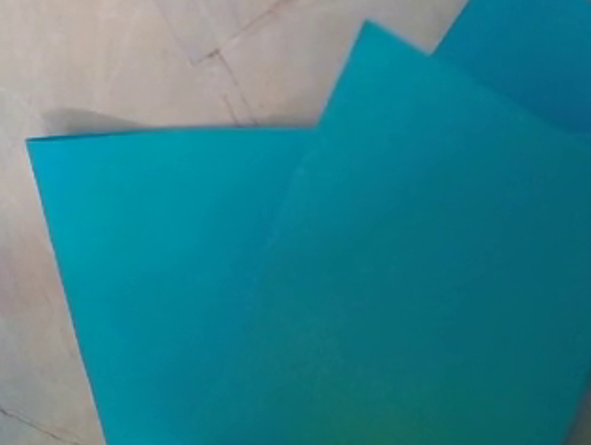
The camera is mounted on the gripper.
The spot at (x=388, y=393) and the spot at (x=21, y=291) differ in depth, and the closer of them is the spot at (x=388, y=393).
The distance separating the spot at (x=388, y=393) and the spot at (x=305, y=57) is roughly 3.1 cm.
Seen from the camera, the spot at (x=305, y=57) lies at a depth of 6.6 cm.
Of the spot at (x=170, y=72) and the spot at (x=505, y=31), the shallower in depth is the spot at (x=505, y=31).
The spot at (x=170, y=72) and the spot at (x=505, y=31) sit about 3.6 cm from each other.
From the spot at (x=21, y=291) to the spot at (x=149, y=159) it is 4.6 cm.
